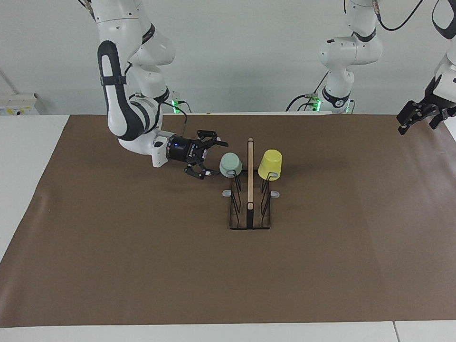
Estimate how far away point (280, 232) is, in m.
0.94
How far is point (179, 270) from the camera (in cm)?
86.5
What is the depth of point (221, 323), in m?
0.78
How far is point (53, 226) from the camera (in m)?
0.94
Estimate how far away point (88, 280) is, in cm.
84.2
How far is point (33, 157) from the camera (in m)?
1.09
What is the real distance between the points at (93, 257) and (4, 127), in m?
0.73
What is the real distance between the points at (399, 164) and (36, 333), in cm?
126.1
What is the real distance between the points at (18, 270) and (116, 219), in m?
0.29
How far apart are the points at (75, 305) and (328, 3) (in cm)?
165.8
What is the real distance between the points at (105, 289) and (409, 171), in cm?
109.4
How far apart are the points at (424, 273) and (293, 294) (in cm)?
40.1
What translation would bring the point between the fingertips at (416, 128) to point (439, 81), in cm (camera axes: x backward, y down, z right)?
18.1, -6.9, -5.9
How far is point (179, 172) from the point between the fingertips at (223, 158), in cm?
26.0
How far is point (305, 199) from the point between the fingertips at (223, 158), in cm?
33.2
